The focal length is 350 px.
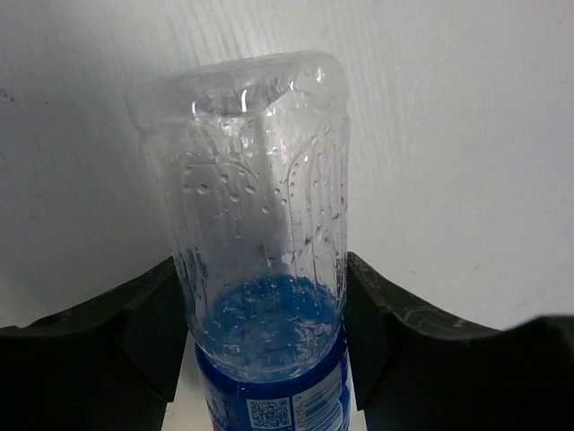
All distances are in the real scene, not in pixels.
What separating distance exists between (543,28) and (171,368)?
248mm

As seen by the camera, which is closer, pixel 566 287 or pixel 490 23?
pixel 490 23

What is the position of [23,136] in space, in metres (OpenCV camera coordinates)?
(-0.097, -0.031, 0.131)

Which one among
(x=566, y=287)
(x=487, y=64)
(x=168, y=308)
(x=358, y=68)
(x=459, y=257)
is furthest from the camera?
(x=566, y=287)

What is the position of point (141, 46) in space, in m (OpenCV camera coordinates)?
(-0.054, -0.066, 0.134)

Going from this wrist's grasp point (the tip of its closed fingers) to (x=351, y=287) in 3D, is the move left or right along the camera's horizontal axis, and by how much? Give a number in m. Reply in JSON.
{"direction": "right", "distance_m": 0.030}

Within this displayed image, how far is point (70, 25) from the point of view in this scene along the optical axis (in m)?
0.126

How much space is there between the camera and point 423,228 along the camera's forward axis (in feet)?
0.675

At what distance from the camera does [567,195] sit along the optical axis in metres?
0.237

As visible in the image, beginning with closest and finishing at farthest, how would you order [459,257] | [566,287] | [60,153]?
[60,153] < [459,257] < [566,287]

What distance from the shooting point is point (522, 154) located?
0.214m

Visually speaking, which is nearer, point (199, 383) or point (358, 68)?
point (358, 68)

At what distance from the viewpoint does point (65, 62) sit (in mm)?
128

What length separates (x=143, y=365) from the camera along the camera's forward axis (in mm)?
93

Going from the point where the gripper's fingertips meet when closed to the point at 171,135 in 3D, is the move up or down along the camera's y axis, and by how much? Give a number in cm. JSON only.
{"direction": "up", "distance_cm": 5.0}

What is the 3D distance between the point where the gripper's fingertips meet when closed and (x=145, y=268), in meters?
0.057

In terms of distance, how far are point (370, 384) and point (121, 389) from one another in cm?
6.4

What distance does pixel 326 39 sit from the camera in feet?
0.512

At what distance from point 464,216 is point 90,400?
0.211m

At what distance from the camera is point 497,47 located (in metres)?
0.185

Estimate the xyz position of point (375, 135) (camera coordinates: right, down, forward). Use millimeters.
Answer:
(48, -42, 177)

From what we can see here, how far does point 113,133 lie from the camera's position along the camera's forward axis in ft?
0.460

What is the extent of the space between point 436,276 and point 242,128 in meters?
0.157

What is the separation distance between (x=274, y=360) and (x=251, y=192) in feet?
0.193

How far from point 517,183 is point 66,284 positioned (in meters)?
0.256

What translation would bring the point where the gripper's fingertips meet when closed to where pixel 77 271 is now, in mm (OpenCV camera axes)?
(-82, 6, 2)

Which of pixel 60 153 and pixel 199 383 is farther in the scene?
pixel 199 383
